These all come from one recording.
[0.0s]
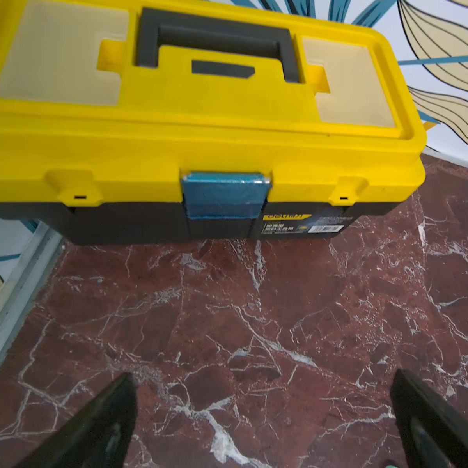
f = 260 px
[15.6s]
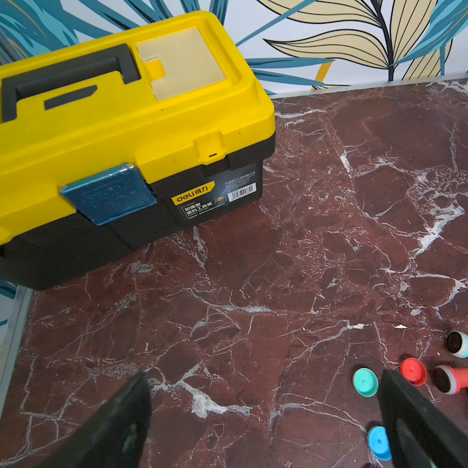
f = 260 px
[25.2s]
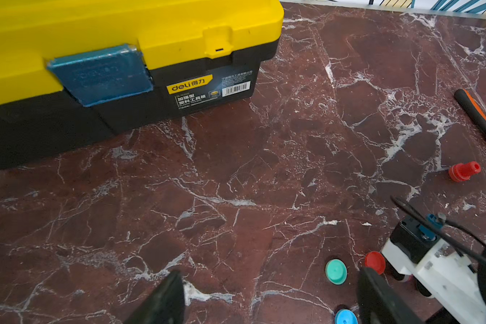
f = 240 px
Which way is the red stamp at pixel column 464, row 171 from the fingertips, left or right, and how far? 30.4 cm right
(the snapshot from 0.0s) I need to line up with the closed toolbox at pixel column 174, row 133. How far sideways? 5.9 cm left
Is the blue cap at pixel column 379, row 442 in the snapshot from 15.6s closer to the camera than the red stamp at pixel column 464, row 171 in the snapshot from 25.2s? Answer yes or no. Yes
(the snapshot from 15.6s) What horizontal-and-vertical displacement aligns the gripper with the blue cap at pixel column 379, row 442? 11.9 cm right / 21.8 cm down
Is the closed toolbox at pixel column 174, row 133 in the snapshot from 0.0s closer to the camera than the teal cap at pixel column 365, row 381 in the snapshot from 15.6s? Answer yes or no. Yes
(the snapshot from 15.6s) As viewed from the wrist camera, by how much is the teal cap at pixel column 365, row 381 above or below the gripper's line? 18.7 cm down
